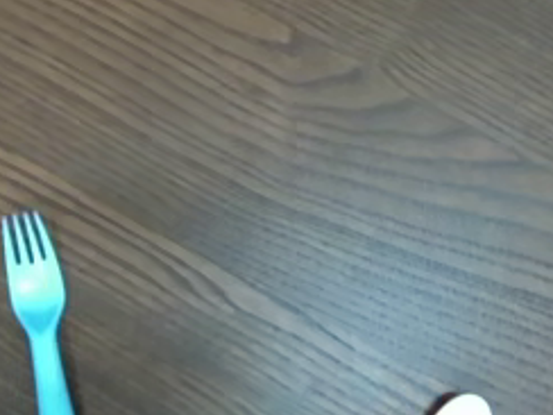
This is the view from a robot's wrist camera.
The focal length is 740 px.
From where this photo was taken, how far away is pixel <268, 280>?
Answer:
35.6 cm
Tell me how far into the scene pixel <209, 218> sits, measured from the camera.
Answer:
35.8 cm
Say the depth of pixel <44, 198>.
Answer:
35.0 cm
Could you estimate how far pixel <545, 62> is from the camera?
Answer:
39.0 cm
